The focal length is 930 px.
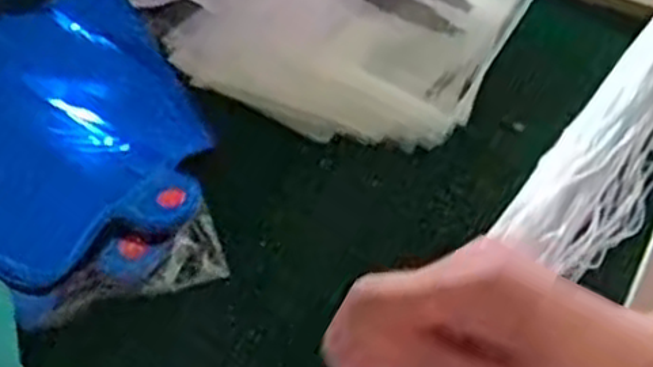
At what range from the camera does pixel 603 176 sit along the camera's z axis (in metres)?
0.570

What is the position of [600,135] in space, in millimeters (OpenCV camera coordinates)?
(168, -30, 584)

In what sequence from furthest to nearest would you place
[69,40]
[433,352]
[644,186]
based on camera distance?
[69,40]
[644,186]
[433,352]

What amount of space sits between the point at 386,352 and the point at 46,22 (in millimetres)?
437

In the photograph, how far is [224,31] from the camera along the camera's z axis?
0.623m

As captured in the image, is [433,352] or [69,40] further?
[69,40]

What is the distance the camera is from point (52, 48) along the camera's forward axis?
63.8 centimetres

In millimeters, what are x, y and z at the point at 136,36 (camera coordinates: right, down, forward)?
(-134, -104, 643)

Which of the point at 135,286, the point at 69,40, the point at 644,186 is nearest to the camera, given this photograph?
the point at 135,286

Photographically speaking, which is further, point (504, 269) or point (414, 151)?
point (414, 151)

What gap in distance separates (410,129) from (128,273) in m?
0.201

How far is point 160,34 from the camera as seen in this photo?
0.645m

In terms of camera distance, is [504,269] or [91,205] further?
[91,205]

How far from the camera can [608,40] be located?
671mm

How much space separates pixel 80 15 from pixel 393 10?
22.1 centimetres

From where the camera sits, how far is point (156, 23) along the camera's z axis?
0.651 metres

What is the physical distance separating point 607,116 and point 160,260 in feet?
0.979

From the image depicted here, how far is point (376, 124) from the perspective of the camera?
59.0cm

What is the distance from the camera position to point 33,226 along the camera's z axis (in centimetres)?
52.5

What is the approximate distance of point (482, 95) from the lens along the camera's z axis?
60.6 centimetres

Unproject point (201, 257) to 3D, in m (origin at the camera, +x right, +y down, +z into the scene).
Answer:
(-0.072, 0.042, 0.529)

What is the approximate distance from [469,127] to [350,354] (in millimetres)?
308

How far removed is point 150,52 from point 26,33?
9.3cm
